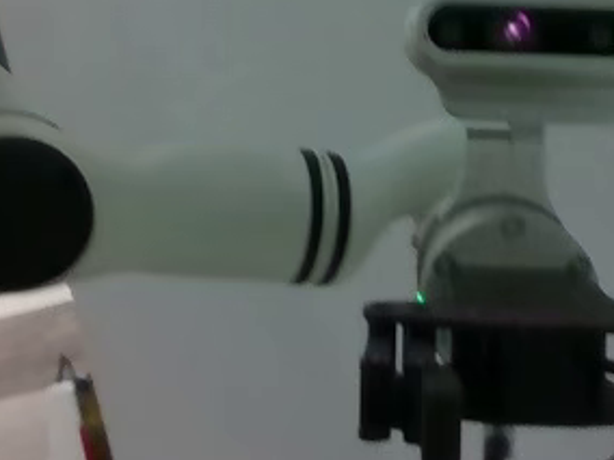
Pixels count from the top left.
Operator: At what distance from the camera does the surface at (72, 104) appear?
A. 79.4cm B. 54.3cm
Robot: A.
Operator: What is the Euclidean distance between the surface at (208, 331) and the surface at (102, 39)?
A. 77.5cm B. 9.2cm C. 38.0cm D. 18.6cm
Robot: D.
Operator: am i right that the surface at (42, 236) is further from camera than the surface at (208, 331)
A. Yes B. No
Robot: B.
Operator: What's the depth to the surface at (102, 39)?
A. 167.1cm B. 78.6cm
Robot: B.
Operator: Give me the depth of the surface at (11, 20).
A. 79.2cm B. 55.9cm
Robot: A.
Operator: Please estimate how far the surface at (11, 20) lies from the surface at (578, 163).
A. 50.0cm B. 72.0cm C. 34.8cm D. 103.7cm
Robot: C.
Operator: Tell me if the surface at (148, 344) is nearer to the camera than 40cm.
A. No B. Yes
Robot: A.
Operator: How far is the surface at (578, 163) from me, looking through this camera?
A. 76.2cm B. 111.2cm
Robot: A.
